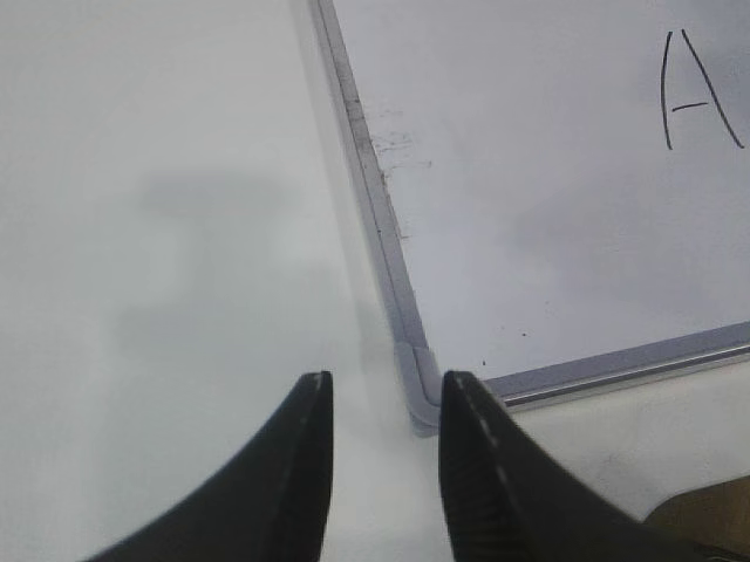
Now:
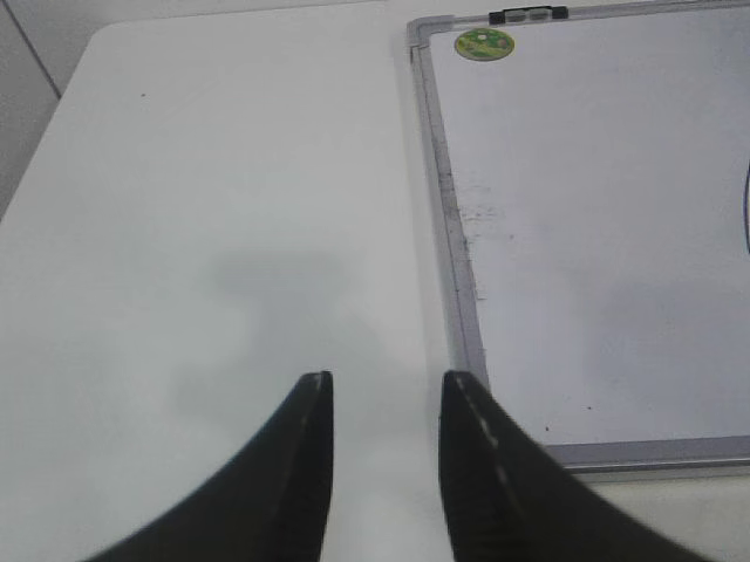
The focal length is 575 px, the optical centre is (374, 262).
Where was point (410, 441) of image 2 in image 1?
[349, 398]
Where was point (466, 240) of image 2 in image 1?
[383, 174]
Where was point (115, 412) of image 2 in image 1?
[26, 419]
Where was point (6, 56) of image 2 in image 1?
out of view
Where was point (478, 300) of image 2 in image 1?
[402, 238]
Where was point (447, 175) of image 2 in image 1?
[354, 102]
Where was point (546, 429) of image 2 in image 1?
[483, 363]
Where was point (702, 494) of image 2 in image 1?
[637, 403]
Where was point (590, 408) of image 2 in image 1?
[523, 335]
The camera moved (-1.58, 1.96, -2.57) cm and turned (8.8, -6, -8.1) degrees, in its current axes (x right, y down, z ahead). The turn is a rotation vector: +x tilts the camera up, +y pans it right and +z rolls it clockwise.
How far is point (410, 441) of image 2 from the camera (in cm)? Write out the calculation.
In image 1: (349, 398)
Lens distortion: small
Corrected for the turn = (349, 398) rotated by (-8.8, 6, 8.1) degrees = (383, 494)
Parallax in y = 494 - 441 = 53 px
Pixels from centre = 494 - 262 = 232 px
Depth = (focal length · move down - pixels from centre · move ahead) / parallax = (575 · 1.96 - 232 · (-2.57)) / 53 = (1127 - (-596.24)) / 53 = 1723.24 / 53 = 32.5 cm
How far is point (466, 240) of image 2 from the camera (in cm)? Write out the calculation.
In image 1: (383, 174)
Lens distortion: small
Corrected for the turn = (383, 174) rotated by (-8.8, 6, 8.1) degrees = (449, 269)
Parallax in y = 269 - 240 = 29 px
Pixels from centre = 269 - 262 = 7 px
Depth = (focal length · move down - pixels from centre · move ahead) / parallax = (575 · 1.96 - 7 · (-2.57)) / 29 = (1127 - (-17.99)) / 29 = 1144.99 / 29 = 39.5 cm
